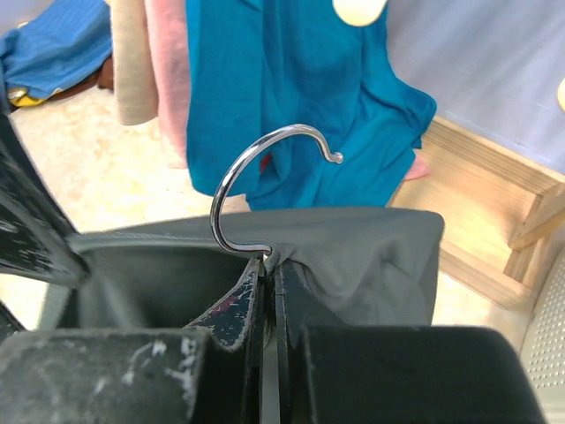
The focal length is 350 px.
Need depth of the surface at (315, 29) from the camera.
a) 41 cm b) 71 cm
a) 41 cm

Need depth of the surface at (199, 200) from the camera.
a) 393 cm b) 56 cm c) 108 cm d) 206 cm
b) 56 cm

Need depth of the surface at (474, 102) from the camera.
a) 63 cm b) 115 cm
a) 63 cm

